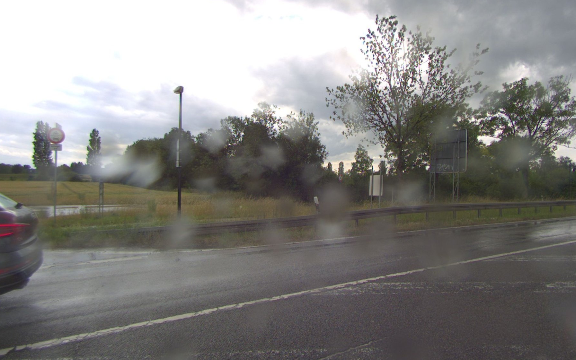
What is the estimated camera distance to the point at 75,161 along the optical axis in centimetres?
1202

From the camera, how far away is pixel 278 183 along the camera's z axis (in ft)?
114

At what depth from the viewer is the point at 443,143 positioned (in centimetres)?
2169

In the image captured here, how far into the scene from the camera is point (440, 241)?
26.9 ft

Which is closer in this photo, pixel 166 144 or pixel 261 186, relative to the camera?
pixel 261 186

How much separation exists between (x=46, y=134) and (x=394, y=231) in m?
12.8

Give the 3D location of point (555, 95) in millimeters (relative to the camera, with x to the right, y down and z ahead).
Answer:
(21310, -6493, 25287)

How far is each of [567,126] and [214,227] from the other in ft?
108

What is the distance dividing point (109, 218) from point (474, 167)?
6193 centimetres

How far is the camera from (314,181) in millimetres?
37729

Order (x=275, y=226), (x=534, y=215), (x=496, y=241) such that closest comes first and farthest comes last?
(x=496, y=241)
(x=275, y=226)
(x=534, y=215)

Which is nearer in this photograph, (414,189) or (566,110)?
(566,110)

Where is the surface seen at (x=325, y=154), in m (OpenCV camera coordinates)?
(4.50, -2.93, 37.57)

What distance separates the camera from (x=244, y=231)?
9.26 meters

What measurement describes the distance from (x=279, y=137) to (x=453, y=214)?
23.9 metres

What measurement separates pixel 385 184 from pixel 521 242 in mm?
31481

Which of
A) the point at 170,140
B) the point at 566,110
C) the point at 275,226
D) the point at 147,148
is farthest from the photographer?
the point at 147,148

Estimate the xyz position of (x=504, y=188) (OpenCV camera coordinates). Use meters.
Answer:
(31.46, 1.22, 46.15)

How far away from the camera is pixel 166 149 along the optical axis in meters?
57.2

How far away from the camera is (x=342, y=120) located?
22348mm

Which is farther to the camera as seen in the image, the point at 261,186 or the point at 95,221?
the point at 261,186

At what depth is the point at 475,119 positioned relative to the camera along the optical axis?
30688mm

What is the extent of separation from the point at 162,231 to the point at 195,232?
0.85 meters
